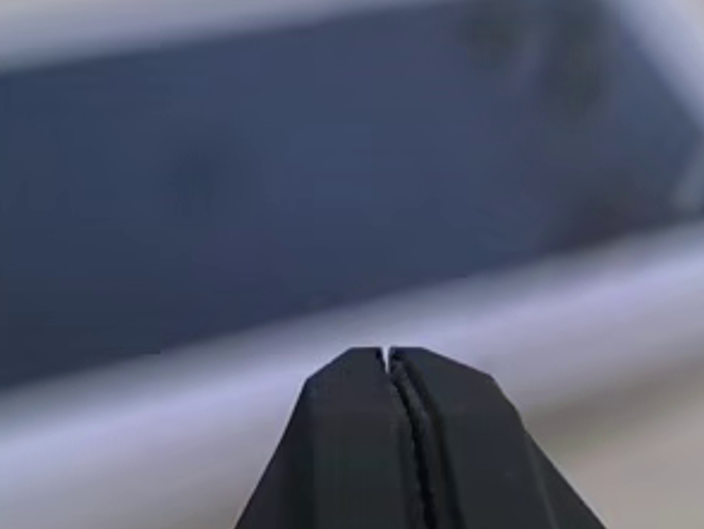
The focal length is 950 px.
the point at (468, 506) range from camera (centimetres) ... 7
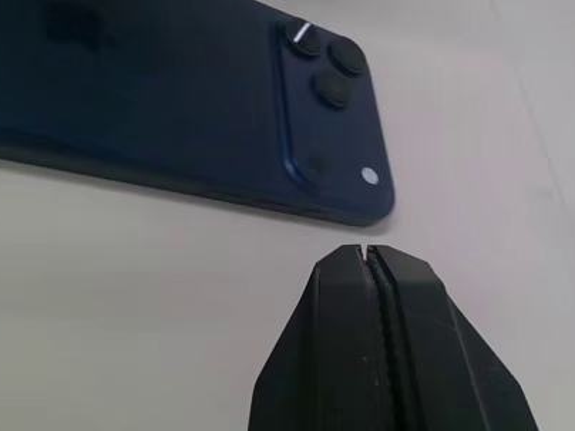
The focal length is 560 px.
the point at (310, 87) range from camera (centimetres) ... 19
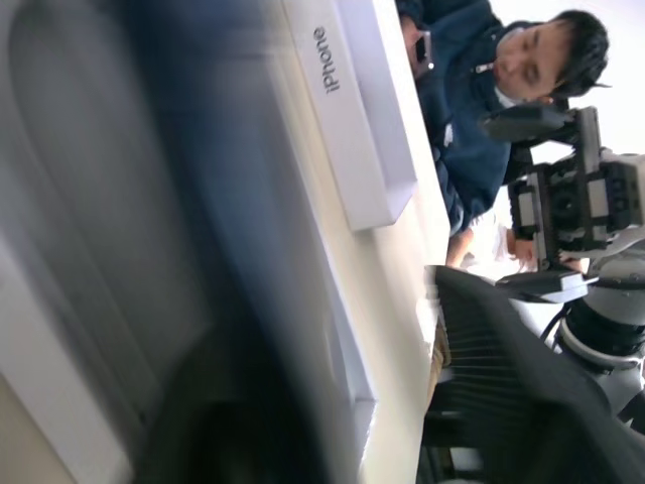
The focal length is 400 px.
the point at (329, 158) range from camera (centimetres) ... 21
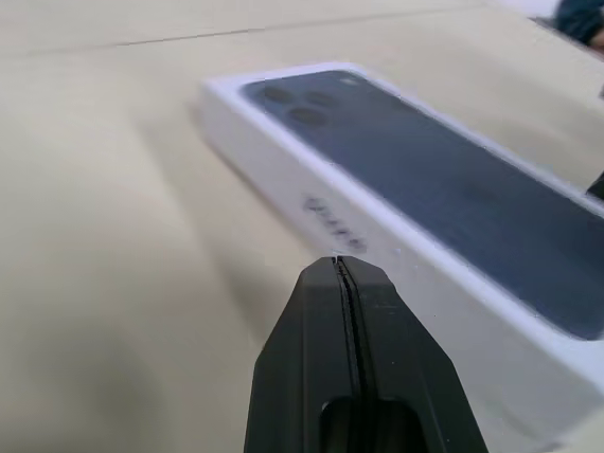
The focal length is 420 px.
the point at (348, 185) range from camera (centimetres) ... 13
